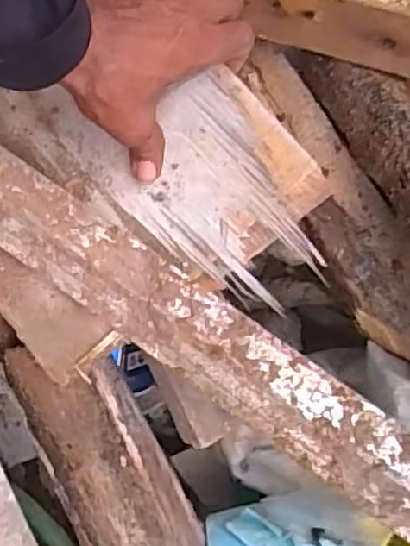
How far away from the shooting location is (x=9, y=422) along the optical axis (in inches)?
23.78

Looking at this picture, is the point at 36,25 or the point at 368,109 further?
the point at 368,109

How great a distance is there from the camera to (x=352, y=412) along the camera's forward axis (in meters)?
0.411

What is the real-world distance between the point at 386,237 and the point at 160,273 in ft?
0.519

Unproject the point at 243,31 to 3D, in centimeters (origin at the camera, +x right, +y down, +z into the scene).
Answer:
(2.5, -15.5, 40.5)

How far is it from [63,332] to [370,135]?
0.240 m

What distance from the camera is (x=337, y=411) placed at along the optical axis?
16.15 inches

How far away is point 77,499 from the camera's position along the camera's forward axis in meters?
0.454

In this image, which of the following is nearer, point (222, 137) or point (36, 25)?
point (36, 25)

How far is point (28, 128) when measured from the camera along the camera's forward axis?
431 millimetres

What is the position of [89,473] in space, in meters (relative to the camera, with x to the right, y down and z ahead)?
(-0.079, 0.133, 0.448)

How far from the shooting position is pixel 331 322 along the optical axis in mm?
547

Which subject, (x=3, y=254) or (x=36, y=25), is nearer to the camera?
(x=36, y=25)

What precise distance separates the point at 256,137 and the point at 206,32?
81 millimetres

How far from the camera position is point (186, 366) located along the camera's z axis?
1.373 ft

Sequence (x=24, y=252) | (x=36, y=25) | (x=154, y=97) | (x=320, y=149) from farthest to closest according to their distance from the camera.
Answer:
(x=320, y=149)
(x=24, y=252)
(x=154, y=97)
(x=36, y=25)

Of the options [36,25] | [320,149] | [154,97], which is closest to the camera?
[36,25]

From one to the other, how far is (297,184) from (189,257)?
0.282ft

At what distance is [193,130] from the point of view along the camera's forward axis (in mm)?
431

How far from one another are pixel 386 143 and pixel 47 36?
23.1 cm

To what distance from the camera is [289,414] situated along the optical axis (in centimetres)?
41.1

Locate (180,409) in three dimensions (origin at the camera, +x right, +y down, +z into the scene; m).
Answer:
(-0.019, 0.094, 0.473)

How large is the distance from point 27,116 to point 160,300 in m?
0.158
